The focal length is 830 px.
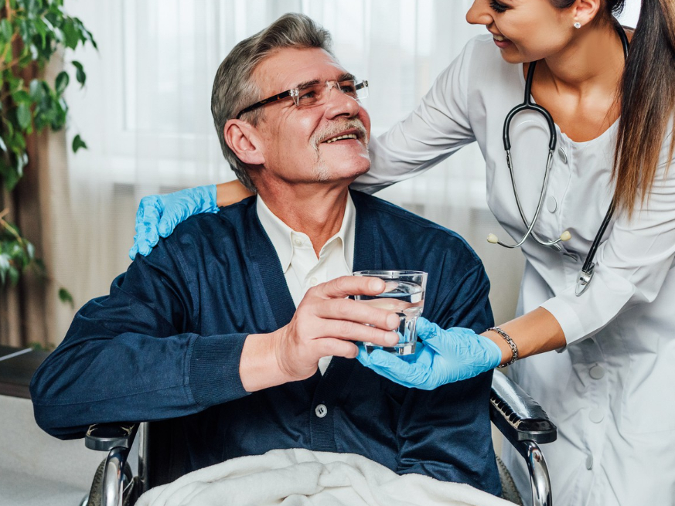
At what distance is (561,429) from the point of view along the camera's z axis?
67.6 inches

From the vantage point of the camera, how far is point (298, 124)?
59.5 inches

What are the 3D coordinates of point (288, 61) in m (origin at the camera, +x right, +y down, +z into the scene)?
(-0.09, -0.36, 1.54)

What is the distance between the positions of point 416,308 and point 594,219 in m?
0.56

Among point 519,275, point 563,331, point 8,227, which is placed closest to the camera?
point 563,331

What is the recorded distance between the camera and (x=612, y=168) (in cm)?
145

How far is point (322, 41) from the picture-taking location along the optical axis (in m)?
1.63

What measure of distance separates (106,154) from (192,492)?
6.81ft

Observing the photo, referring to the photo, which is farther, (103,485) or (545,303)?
(545,303)

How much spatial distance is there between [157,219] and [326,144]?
36cm

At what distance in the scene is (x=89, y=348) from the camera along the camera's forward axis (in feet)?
4.39

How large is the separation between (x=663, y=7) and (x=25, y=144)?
2.38 metres

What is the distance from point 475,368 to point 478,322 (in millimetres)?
213

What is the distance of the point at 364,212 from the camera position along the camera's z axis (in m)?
1.61

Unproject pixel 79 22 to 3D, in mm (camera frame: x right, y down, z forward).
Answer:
(-827, -746, 2720)

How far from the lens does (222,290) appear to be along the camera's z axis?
148cm

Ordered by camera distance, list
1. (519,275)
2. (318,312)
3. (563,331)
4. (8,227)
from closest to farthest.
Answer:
(318,312), (563,331), (519,275), (8,227)

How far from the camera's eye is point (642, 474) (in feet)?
5.12

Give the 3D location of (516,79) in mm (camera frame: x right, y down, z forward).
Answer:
(355, -346, 1604)

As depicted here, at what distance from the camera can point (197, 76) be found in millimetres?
2857

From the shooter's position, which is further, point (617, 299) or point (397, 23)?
point (397, 23)

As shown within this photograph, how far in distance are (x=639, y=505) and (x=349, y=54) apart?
5.32 feet
